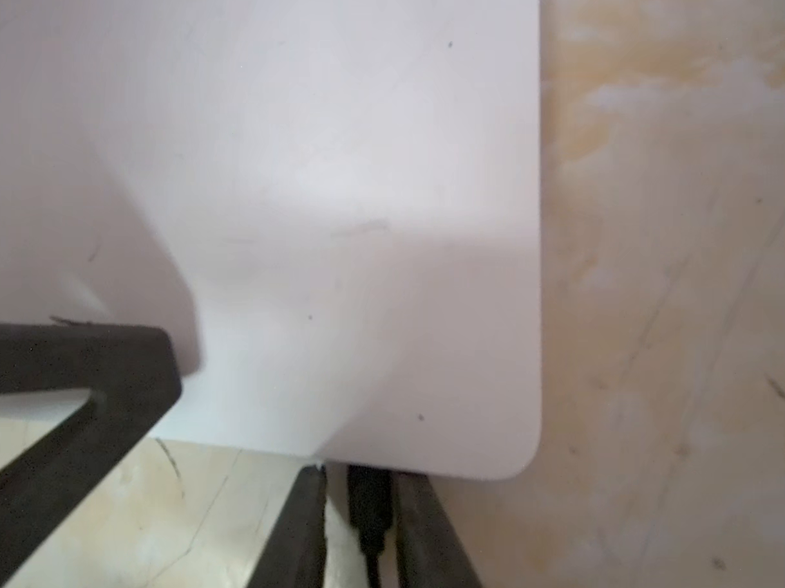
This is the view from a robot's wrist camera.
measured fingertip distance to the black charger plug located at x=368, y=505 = 3 mm.
